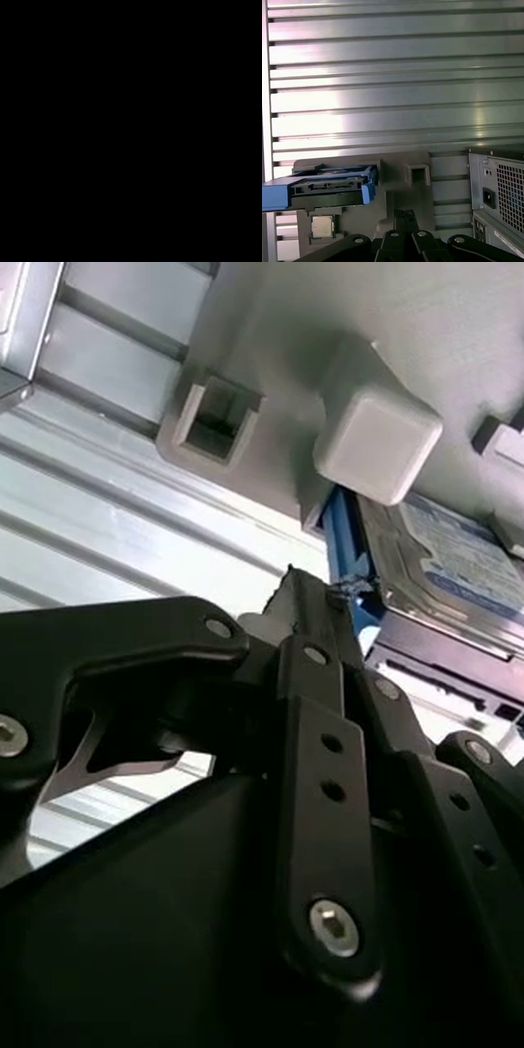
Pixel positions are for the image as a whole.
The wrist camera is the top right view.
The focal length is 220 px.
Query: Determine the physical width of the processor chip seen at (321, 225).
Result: ~3.3 centimetres
